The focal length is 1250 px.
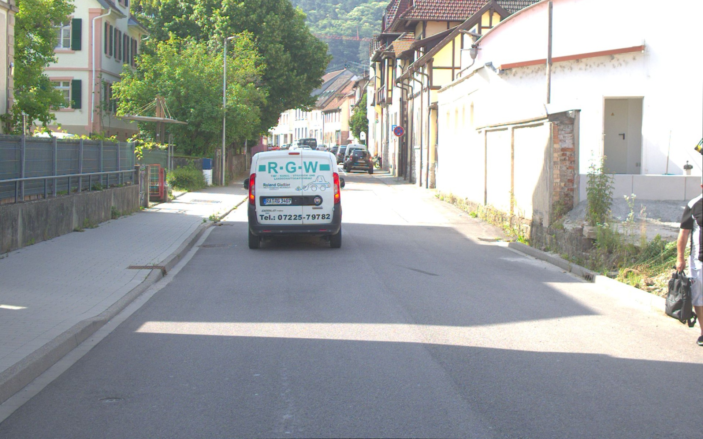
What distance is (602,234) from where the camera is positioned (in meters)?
20.3

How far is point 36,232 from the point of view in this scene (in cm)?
2099

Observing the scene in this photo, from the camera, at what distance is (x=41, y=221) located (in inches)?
835

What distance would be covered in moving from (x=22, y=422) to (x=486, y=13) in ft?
178

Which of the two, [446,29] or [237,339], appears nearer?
[237,339]

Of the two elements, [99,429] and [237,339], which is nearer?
[99,429]

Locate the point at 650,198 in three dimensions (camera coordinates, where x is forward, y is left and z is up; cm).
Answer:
(2344, -562, 31)

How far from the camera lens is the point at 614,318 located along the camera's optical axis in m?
14.5

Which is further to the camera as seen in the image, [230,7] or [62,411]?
[230,7]

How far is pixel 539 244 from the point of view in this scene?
25310 mm

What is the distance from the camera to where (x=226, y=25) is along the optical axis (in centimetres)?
6742

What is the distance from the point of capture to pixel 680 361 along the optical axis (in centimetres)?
1119

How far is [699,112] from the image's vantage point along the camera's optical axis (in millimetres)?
31693

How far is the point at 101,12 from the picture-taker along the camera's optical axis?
67.0m

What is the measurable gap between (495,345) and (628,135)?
76.4 feet

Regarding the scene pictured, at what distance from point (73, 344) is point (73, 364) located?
435 millimetres

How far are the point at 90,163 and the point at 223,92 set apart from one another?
29.1m

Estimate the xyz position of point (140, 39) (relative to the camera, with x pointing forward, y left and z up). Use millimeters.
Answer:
(76430, 12732, 10640)

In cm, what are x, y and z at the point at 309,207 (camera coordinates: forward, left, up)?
(2259, 71, 14)

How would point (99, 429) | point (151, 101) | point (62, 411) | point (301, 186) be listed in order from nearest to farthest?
1. point (99, 429)
2. point (62, 411)
3. point (301, 186)
4. point (151, 101)

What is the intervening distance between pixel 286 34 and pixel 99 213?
4241cm

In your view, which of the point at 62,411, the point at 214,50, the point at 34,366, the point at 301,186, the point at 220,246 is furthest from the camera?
the point at 214,50

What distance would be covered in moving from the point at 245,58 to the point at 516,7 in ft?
52.2
